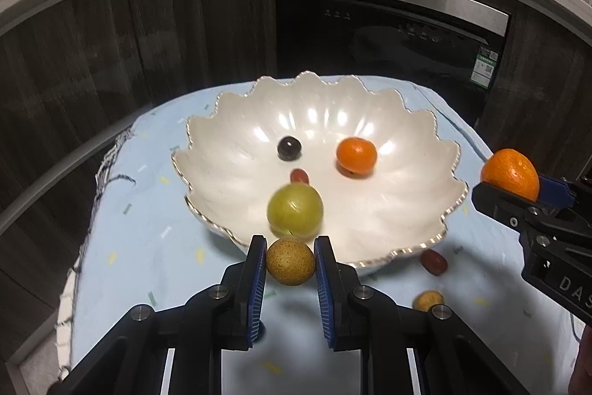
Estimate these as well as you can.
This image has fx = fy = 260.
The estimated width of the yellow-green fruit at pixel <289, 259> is 23 millimetres.
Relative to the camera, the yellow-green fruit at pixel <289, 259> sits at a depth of 108 millimetres.
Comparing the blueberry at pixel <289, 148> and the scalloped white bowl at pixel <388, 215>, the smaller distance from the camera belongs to the scalloped white bowl.
